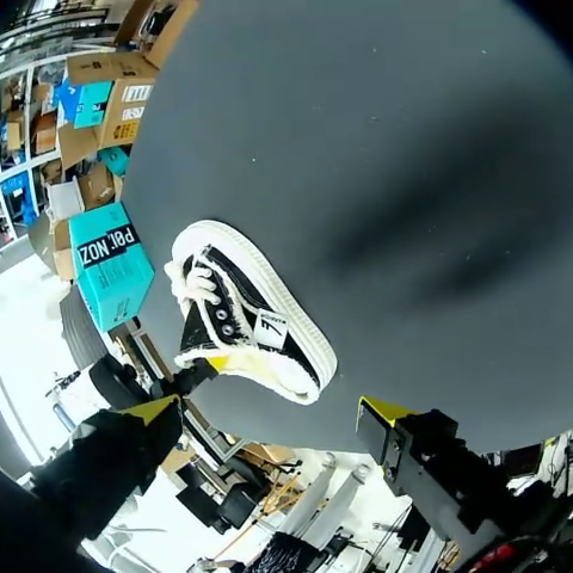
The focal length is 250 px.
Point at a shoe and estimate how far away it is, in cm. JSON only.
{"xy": [247, 325], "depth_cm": 24.7}
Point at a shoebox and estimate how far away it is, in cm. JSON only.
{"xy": [112, 267], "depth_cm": 45.5}
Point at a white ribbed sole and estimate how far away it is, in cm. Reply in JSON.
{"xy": [203, 233], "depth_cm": 28.0}
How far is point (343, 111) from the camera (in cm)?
15.2
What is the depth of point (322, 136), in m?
0.175
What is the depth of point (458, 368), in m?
0.177
